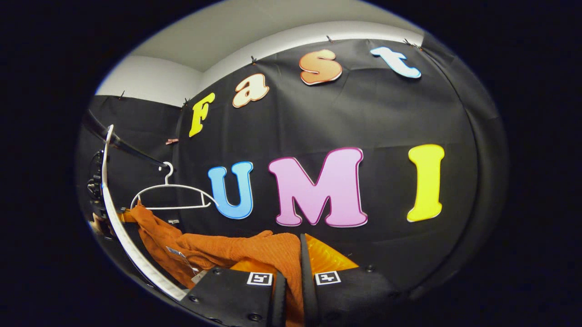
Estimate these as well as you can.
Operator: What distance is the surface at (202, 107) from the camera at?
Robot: approx. 78.6 cm
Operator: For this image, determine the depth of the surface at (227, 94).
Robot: approx. 70.2 cm
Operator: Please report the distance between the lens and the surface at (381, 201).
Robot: approx. 38.2 cm
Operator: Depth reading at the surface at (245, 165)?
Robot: approx. 60.8 cm
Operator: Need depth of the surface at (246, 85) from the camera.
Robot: approx. 65.2 cm
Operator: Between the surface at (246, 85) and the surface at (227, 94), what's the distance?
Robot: approx. 14.7 cm
